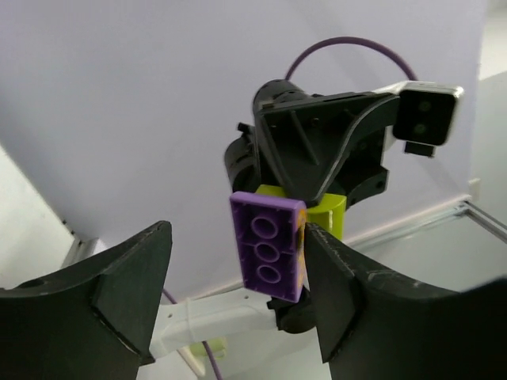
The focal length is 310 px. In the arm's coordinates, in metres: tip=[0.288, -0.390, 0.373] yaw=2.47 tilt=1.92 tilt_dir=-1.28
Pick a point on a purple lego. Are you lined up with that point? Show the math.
Purple lego: pixel (268, 222)
Spot straight below the gripper: (236, 227)
Gap right in the picture: about 0.004 m
Gap up in the picture: about -0.005 m
Picture right, in the arm's axes = (cos(yaw), sin(yaw)) = (cos(2.47), sin(2.47)) = (-0.783, 0.622)
Picture up, in the arm's axes = (-sin(yaw), cos(yaw)) = (-0.622, -0.783)
Move = gap right * picture right + gap up * picture up = 0.004 * (-0.783, 0.622) + (-0.005) * (-0.622, -0.783) = (0.000, 0.006) m
New position = tip + move = (0.288, -0.390) + (0.000, 0.006) = (0.288, -0.384) m
Distance to move = sqrt(0.000^2 + 0.006^2) = 0.006 m
Lined up (within 0.02 m)? 0.006 < 0.02, so yes
